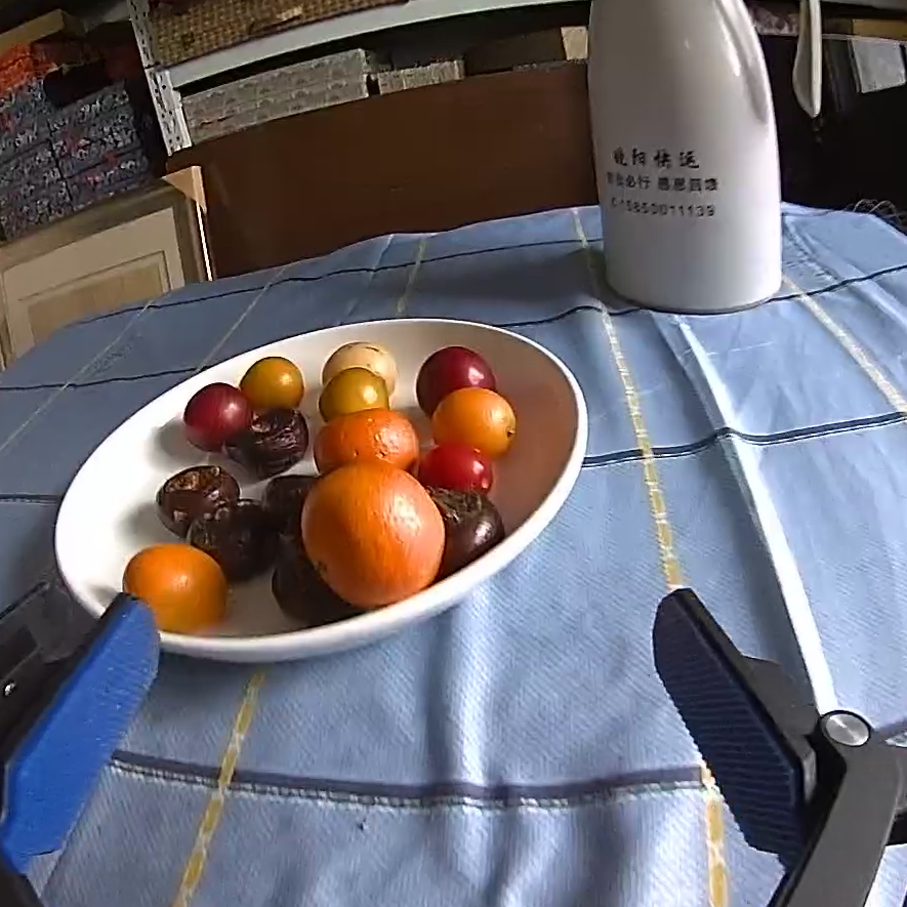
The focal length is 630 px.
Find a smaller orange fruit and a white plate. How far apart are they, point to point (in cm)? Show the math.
Smaller orange fruit: pixel (481, 419), depth ≈ 27.4 cm
White plate: pixel (105, 521), depth ≈ 28.9 cm
Difference across the image ≈ 19.1 cm
Depth difference = 28.9 − 27.4 = 1.5 cm
Straight-line distance = √(difference across the image² + depth difference²) = √(19.1² + 1.5²) = 19.2 cm
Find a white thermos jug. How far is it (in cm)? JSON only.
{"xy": [686, 147], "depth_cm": 34.4}
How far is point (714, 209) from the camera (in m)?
0.357
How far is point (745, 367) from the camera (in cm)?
33.0
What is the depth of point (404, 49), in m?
1.138
